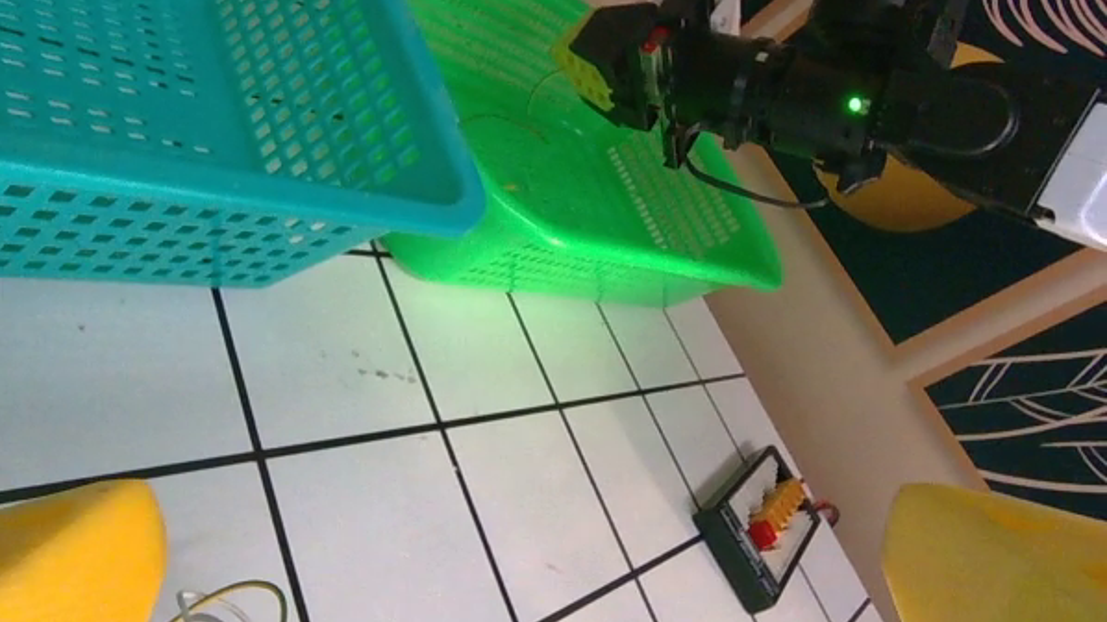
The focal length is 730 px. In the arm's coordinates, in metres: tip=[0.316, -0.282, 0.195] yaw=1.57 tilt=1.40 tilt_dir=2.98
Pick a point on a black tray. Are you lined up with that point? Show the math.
Black tray: at (748, 569)
Spot straight below the gripper: below the image
Error right in the image: about 0.349 m
Error up in the image: about 0.172 m
Image right, in the arm's axes = (cos(yaw), sin(yaw)) = (cos(1.57), sin(1.57)) = (0.001, 1.000)
Image up, in the arm's axes = (-sin(yaw), cos(yaw)) = (-1.000, 0.001)
Move = error right * image right + error up * image up = 0.349 * (0.001, 1.000) + 0.172 * (-1.000, 0.001) = (-0.172, 0.349) m
Target = tip + move = (0.316, -0.282) + (-0.172, 0.349) = (0.144, 0.067) m
Distance to move = sqrt((-0.172)^2 + 0.349^2) = 0.389 m
Lined up (within 0.02 m)? 0.389 >= 0.02, so no
